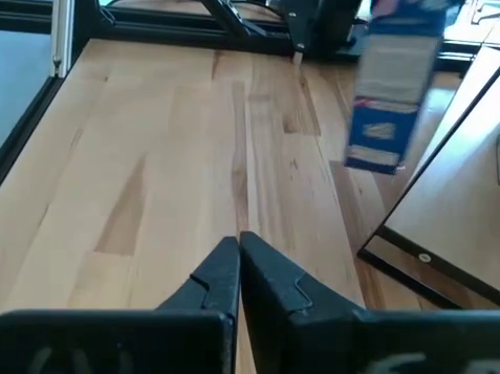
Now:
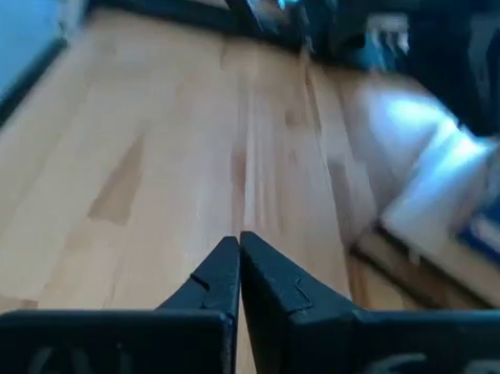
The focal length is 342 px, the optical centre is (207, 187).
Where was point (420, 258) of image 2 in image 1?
[431, 258]
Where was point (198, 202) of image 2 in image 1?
[202, 224]
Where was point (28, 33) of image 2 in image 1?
[25, 73]
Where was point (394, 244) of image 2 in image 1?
[401, 245]
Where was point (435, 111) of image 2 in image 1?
[439, 96]
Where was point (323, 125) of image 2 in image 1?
[322, 126]
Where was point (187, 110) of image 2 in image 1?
[183, 130]
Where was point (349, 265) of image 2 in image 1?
[360, 271]
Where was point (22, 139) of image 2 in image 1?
[27, 181]
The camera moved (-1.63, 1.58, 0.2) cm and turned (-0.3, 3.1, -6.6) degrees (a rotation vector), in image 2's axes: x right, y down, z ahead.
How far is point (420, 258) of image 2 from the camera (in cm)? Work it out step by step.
In image 1: (431, 258)
Lens distortion: small
Corrected for the turn = (431, 258) rotated by (0.3, -3.1, 6.6) degrees = (396, 277)
Parallax in x = 396 - 420 = -24 px
Pixels from centre = 396 - 207 = 189 px
Depth = (focal length * move right - pixels from centre * move ahead) / parallax = (342 * (-1.63) - 189 * 0.2) / (-24) = (-557.46 - 37.8) / (-24) = -595.26 / (-24) = 24.8 cm
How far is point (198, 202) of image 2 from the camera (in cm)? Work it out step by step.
In image 1: (202, 224)
Lens distortion: small
Corrected for the turn = (202, 224) rotated by (0.3, -3.1, 6.6) degrees = (179, 220)
Parallax in x = 179 - 198 = -19 px
Pixels from centre = 179 - 207 = -28 px
Depth = (focal length * move right - pixels from centre * move ahead) / parallax = (342 * (-1.63) - (-28) * 0.2) / (-19) = (-557.46 - (-5.6)) / (-19) = -551.86 / (-19) = 29.0 cm
